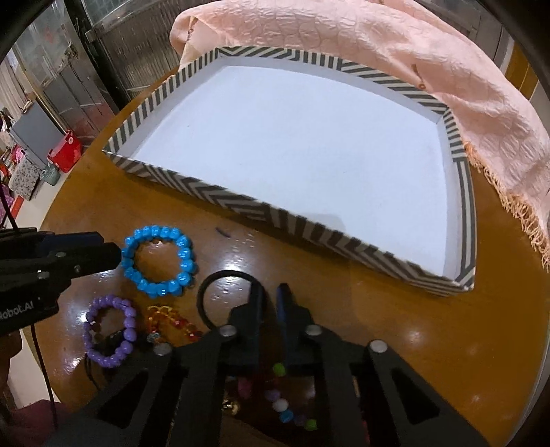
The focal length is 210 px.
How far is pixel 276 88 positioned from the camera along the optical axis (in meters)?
0.206

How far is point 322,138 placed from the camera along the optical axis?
0.171 m

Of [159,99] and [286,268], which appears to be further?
[159,99]

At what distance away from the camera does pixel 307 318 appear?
8.9 centimetres

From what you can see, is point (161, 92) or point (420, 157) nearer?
point (420, 157)

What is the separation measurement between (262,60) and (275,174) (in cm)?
20.3

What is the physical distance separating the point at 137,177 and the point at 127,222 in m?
0.050

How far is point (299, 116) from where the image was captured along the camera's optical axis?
0.601ft

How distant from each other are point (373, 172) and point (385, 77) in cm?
14.6

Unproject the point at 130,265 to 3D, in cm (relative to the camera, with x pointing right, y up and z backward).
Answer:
(-10.5, -2.4, -13.8)

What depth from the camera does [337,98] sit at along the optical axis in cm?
19.3

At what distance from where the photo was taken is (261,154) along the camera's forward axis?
16.8 centimetres

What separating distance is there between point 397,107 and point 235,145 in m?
0.205

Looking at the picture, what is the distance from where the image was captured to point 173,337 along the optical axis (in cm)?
12.1

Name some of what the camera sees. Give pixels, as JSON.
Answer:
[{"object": "black hair tie", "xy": [210, 285]}]

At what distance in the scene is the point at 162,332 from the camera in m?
0.122

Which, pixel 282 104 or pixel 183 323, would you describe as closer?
pixel 183 323

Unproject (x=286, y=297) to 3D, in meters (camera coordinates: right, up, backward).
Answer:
(0.011, -0.033, -0.109)
